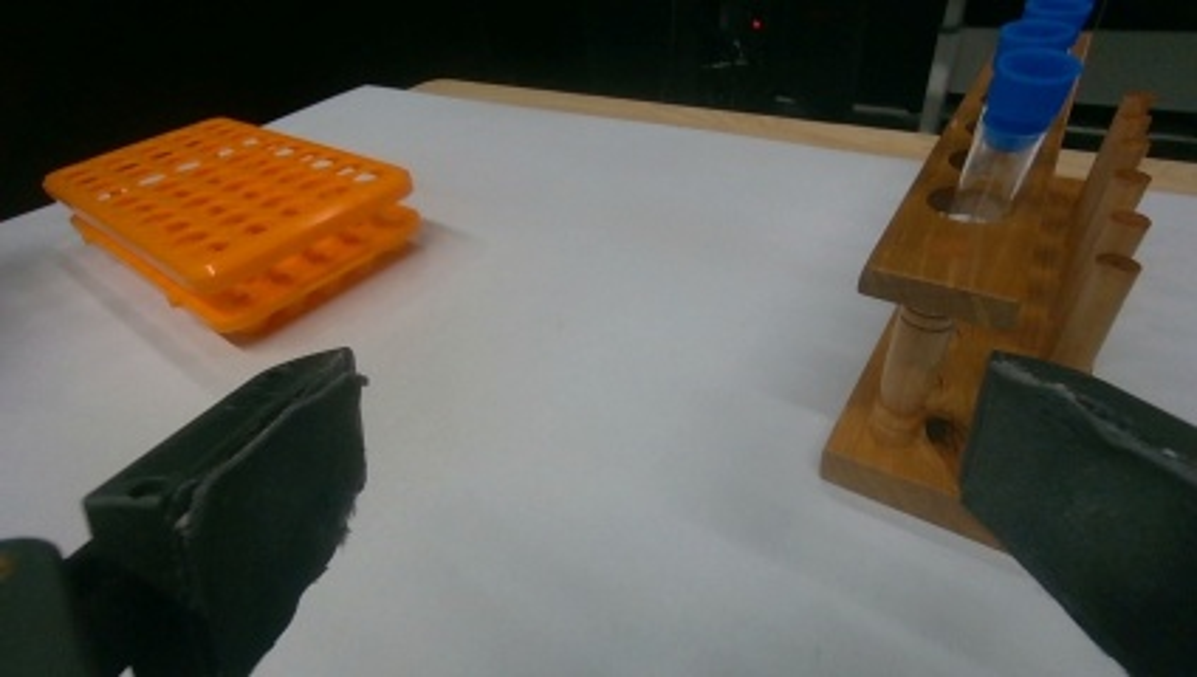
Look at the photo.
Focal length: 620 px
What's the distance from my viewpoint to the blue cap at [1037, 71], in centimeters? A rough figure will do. 14
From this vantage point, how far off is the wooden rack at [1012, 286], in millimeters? 141
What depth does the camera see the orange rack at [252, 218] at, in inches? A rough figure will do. 12
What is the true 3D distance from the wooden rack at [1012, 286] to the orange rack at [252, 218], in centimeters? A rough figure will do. 32
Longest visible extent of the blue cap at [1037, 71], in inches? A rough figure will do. 1
